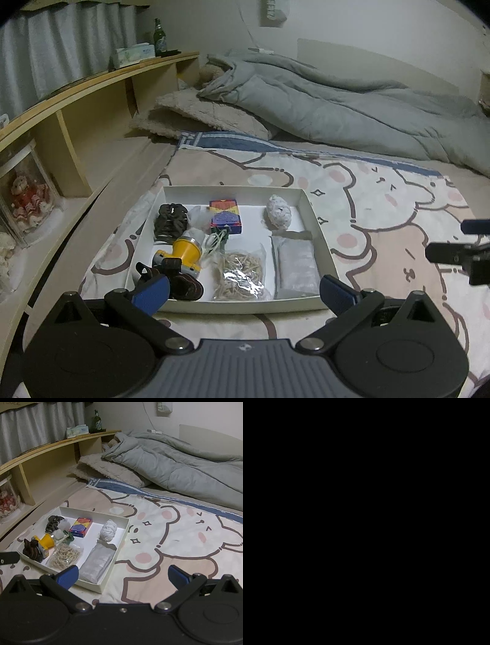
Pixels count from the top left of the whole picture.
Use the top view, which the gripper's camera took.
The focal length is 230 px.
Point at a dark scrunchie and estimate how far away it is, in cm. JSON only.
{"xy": [170, 222], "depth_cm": 40.4}
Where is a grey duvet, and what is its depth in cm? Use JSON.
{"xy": [321, 101], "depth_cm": 78.4}
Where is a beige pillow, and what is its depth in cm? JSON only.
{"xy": [202, 117], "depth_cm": 67.4}
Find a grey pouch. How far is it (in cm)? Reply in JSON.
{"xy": [295, 268], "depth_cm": 36.5}
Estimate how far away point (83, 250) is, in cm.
40.5
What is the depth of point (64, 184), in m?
0.477
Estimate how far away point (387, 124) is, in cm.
71.7
